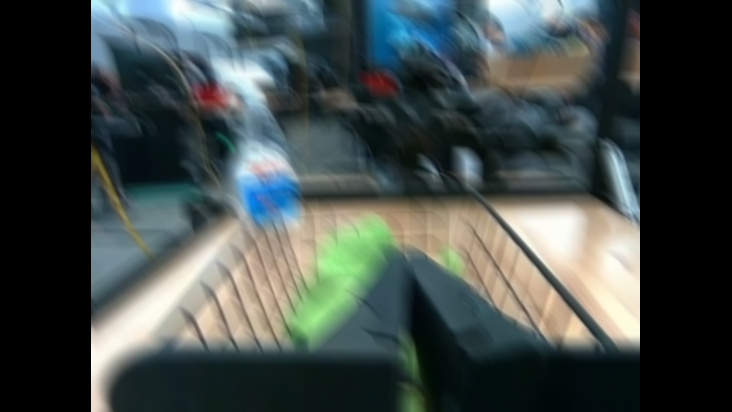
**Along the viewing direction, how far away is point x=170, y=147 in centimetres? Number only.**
397.1

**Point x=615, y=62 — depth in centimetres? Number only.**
63.4

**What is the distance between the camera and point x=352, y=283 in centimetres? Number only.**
31.9

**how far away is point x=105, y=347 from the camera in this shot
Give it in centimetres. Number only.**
40.0

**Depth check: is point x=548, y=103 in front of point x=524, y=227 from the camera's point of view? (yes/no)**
no

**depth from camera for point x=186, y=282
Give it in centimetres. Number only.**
51.7

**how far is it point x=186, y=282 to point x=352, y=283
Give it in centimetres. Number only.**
31.2

